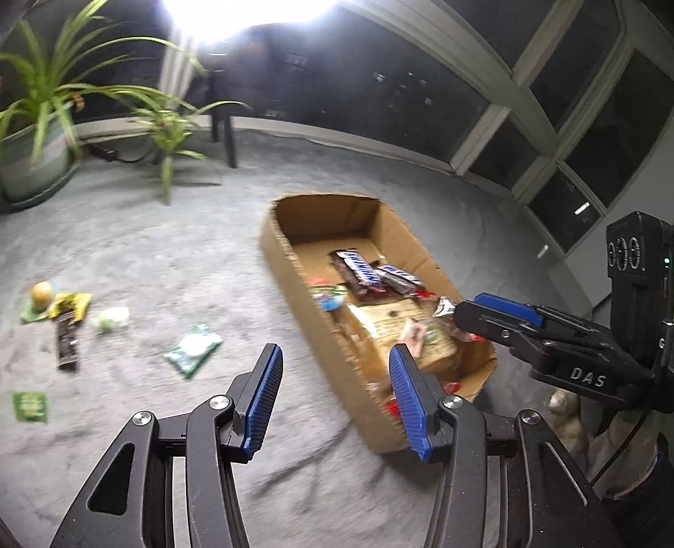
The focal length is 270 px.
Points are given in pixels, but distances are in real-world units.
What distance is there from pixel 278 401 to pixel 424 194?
1.838 ft

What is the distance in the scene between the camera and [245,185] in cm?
36.3

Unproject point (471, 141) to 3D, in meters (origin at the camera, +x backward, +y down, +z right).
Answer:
(-0.774, -0.458, 0.462)

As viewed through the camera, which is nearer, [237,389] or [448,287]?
[237,389]

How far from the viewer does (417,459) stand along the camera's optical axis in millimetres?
209

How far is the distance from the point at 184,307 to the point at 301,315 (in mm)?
109

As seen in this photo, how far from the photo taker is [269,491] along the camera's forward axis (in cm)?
15.2

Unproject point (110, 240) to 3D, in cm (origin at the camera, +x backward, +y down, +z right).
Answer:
(-21.9, -3.8, -24.6)

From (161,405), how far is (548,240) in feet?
5.246

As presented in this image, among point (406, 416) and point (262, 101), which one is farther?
point (262, 101)

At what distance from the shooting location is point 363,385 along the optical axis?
0.178m

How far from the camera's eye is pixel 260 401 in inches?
3.12

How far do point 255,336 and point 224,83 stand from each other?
323 mm

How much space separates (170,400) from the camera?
0.166m

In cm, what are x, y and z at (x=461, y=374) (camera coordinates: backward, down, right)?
(-29.0, 12.1, 15.1)

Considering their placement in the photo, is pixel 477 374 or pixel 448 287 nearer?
pixel 477 374

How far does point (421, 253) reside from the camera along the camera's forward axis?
0.323 meters

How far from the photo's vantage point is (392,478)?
0.190m

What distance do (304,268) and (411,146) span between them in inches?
24.97

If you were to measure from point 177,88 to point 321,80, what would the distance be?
0.294m

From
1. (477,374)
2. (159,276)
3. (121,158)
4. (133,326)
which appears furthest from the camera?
(121,158)

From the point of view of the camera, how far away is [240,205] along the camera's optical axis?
33.3 centimetres

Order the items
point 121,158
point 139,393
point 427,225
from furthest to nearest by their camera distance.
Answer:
point 427,225 > point 121,158 > point 139,393
